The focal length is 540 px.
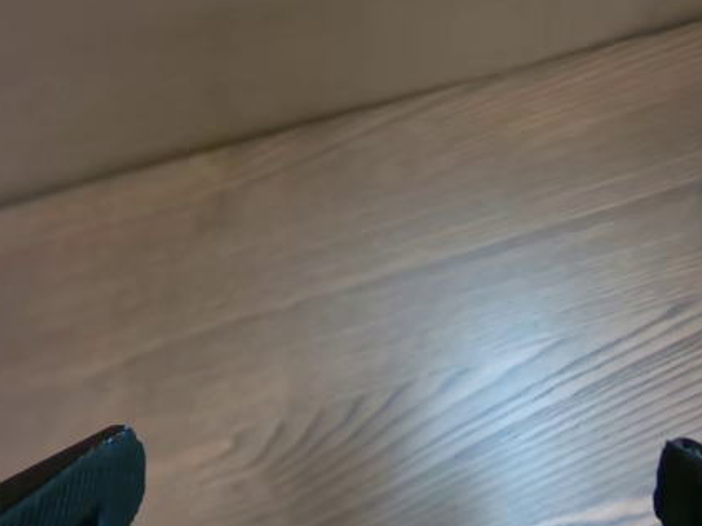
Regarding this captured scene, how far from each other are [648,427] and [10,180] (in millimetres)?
560

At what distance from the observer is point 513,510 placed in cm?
37.3

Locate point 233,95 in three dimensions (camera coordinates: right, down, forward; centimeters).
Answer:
(-9.4, -13.6, 44.9)

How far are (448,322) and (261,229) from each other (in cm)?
18.1

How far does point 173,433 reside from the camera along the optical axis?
1.398 ft

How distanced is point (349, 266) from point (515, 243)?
14.1 centimetres

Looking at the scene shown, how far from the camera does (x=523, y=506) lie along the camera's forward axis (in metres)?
0.372

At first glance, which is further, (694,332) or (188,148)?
(188,148)

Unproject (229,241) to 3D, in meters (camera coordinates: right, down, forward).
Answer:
(-0.103, -0.019, 0.479)

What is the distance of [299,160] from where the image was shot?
0.498 m

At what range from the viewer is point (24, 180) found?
1.632 ft

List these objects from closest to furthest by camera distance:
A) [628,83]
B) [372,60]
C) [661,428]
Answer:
[661,428]
[372,60]
[628,83]

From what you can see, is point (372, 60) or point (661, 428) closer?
point (661, 428)

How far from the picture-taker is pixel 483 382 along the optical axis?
0.407m

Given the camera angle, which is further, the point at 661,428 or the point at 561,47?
the point at 561,47

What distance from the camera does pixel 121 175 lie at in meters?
0.518

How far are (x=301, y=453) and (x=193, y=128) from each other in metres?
0.286

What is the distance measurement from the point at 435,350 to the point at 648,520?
0.192 m

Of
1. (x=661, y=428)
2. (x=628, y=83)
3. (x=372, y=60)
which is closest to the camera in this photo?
(x=661, y=428)

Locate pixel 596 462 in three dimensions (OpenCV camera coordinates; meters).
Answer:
(0.179, 0.145, 0.375)

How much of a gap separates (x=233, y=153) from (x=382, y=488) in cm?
31.9

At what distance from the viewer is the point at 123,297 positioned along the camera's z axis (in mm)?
473

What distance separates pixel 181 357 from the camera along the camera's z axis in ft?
1.467
